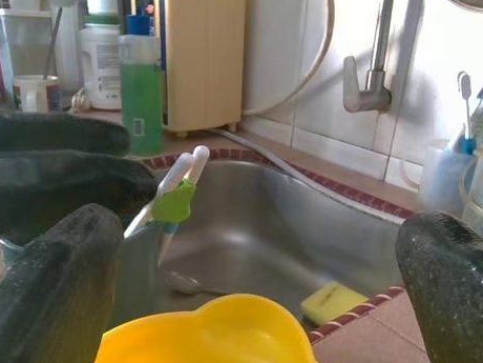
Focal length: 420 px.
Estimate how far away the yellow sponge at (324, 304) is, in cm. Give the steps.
Real size ≈ 7.2 cm
Edges: (306, 316), (351, 289)
Size in pixels = √((351 − 306)² + (316 − 289)²) = 52 px
Distance from the camera = focal length × real size / size in pixels = 420 × 7.2 / 52 = 58.2 cm
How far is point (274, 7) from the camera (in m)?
0.707
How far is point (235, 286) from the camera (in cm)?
62.1
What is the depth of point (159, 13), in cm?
66.8
